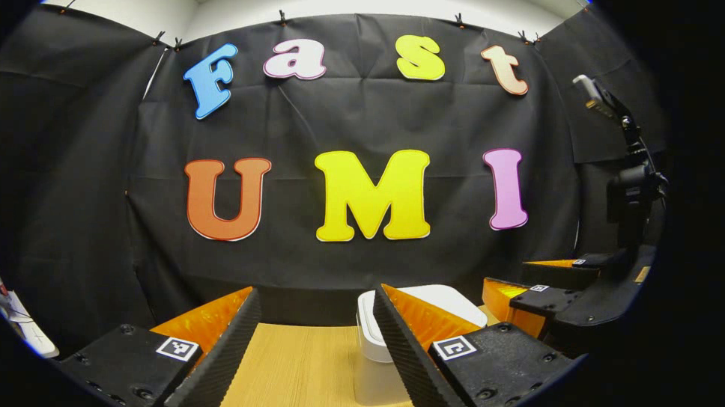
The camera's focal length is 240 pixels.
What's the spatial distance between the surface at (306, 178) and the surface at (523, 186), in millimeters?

697

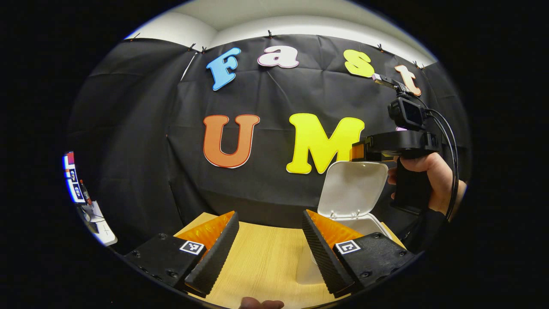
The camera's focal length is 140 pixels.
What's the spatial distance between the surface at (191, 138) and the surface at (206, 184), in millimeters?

279

